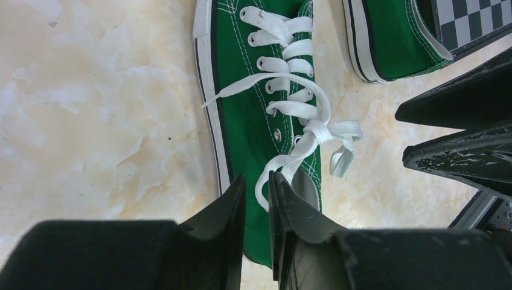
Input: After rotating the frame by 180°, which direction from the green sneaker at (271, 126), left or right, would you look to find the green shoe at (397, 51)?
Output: Left.
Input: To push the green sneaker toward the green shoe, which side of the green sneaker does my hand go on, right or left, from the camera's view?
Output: Left.
